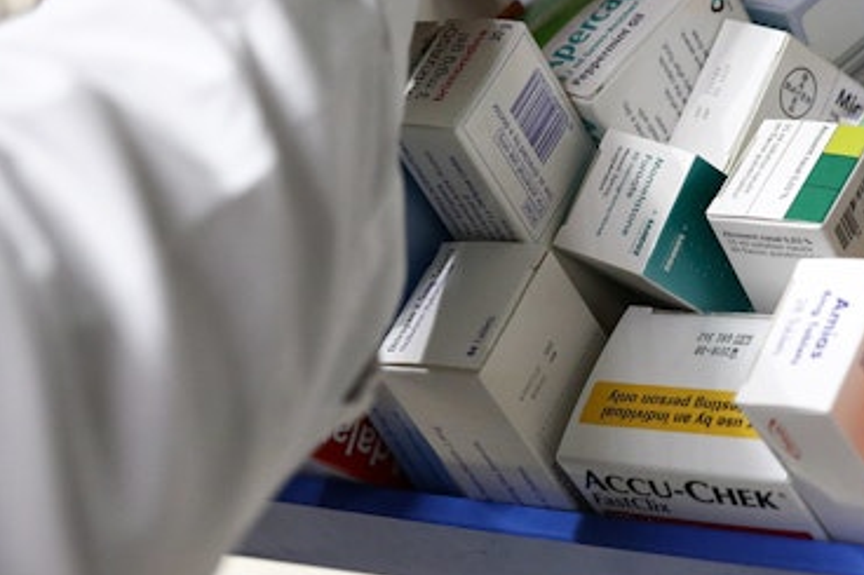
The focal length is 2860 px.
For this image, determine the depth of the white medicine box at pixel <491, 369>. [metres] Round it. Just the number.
0.86
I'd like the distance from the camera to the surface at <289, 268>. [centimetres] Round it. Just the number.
77
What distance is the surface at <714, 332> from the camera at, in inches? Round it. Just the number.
34
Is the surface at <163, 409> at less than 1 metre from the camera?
yes
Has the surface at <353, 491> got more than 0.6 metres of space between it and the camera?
yes
